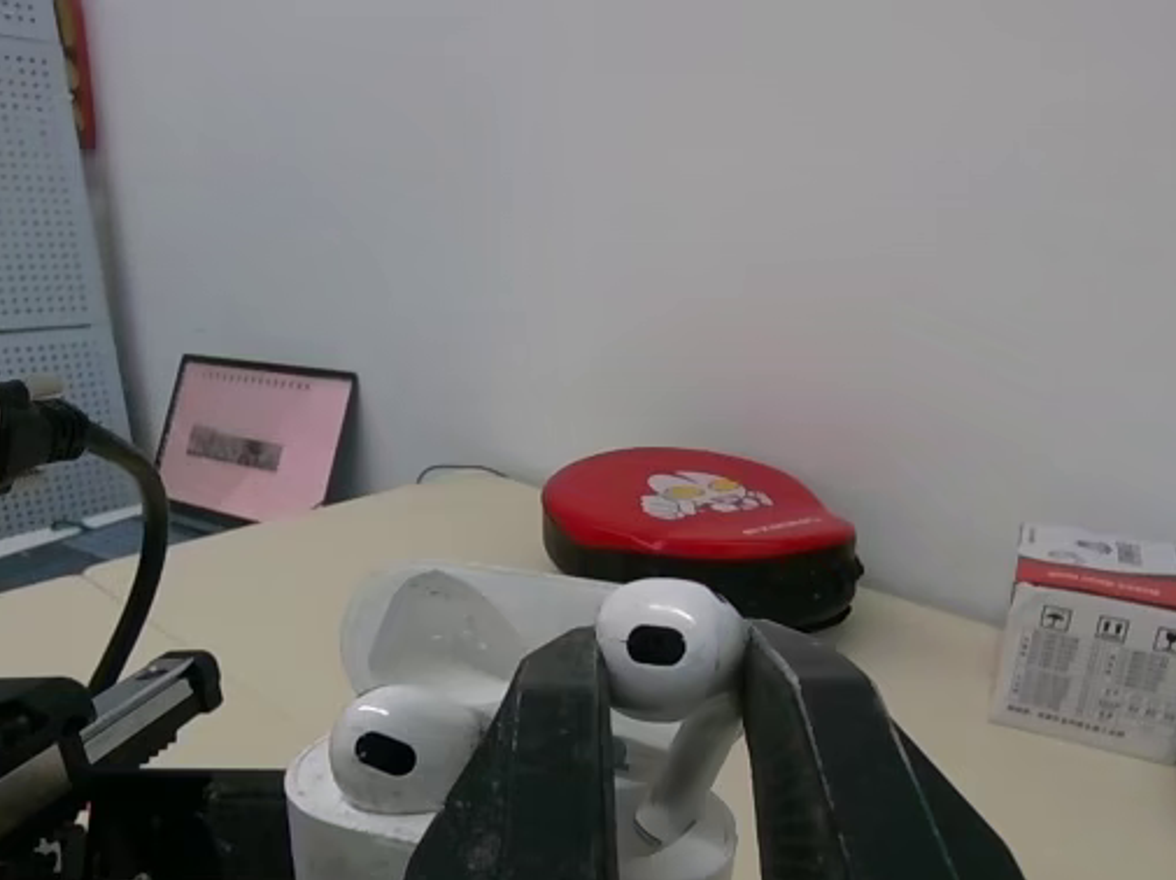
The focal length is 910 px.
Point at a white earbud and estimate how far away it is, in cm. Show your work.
Location: (404, 743)
Opposite edges: (368, 810), (429, 690)
Span in the image = √((429 - 368)² + (810 - 690)²) = 135 px
Real span ≈ 1.6 cm
Depth = focal length · real span / span in the image = 910 · 1.6 / 135 = 10.8 cm
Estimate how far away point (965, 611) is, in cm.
63.3
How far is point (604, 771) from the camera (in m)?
0.070
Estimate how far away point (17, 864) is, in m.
0.122
